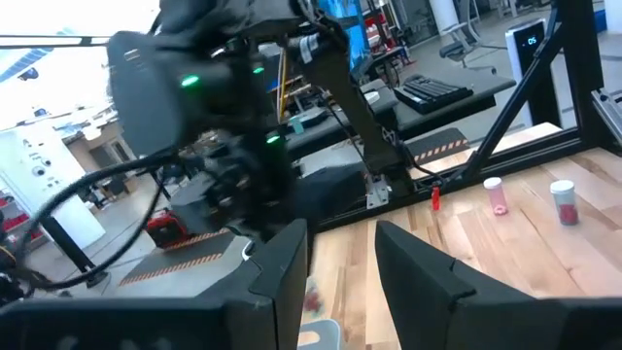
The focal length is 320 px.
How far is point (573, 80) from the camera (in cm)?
52.9
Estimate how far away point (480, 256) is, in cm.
46.7
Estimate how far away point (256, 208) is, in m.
0.255
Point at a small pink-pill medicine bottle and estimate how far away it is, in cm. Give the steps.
Pixel: (493, 184)
Endpoints: (491, 178), (503, 214)
Apparent span = sqrt((503 - 491)^2 + (214 - 178)^2) = 38 px
Actual span: about 6.5 cm
Depth = focal length * actual span / apparent span = 320 * 6.5 / 38 = 54.7 cm
